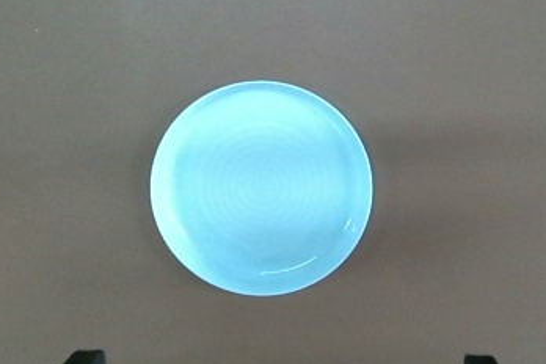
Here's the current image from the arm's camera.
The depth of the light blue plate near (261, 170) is 51.8 centimeters.
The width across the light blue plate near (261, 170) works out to 18.3 centimeters.
